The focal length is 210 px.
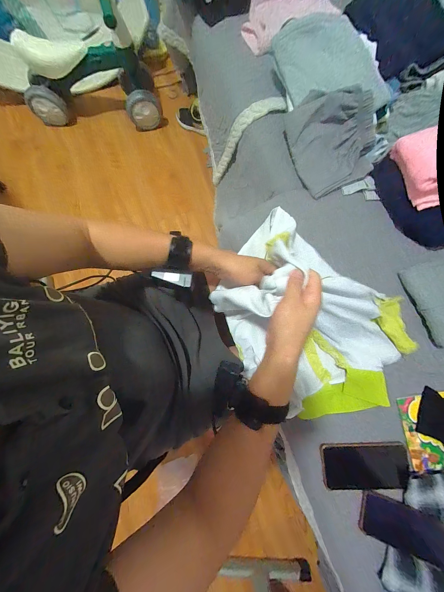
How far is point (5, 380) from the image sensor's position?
16.8 cm

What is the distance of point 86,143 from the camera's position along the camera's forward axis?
43.43 inches

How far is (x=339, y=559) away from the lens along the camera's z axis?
0.507 m

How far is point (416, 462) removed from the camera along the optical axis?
0.429 meters

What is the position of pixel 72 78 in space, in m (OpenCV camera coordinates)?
(-0.621, -0.910, 0.871)

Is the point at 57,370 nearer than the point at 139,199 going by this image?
Yes

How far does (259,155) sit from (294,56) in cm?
20.9

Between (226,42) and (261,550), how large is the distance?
1712 mm

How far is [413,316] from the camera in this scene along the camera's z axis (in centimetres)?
45.9

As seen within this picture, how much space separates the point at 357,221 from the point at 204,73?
83.1 centimetres

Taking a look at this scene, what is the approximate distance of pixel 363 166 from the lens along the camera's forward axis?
508 millimetres

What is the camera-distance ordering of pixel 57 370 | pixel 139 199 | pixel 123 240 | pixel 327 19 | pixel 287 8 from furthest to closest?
1. pixel 139 199
2. pixel 287 8
3. pixel 327 19
4. pixel 123 240
5. pixel 57 370

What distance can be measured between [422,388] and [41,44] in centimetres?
163.0

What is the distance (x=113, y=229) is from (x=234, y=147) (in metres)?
0.561

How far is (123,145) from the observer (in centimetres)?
107.2

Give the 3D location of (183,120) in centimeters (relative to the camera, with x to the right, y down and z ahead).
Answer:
(-19.0, -87.4, 103.3)

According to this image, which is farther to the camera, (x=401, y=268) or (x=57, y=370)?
(x=401, y=268)

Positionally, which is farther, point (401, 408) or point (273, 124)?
point (273, 124)

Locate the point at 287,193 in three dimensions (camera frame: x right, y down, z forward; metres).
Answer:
(0.170, -0.269, 0.542)

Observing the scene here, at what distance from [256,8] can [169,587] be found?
1.195m

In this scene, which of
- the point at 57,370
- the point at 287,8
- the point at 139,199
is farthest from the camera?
the point at 139,199

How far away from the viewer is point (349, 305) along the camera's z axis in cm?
40.6

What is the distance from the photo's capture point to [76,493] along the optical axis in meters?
0.172
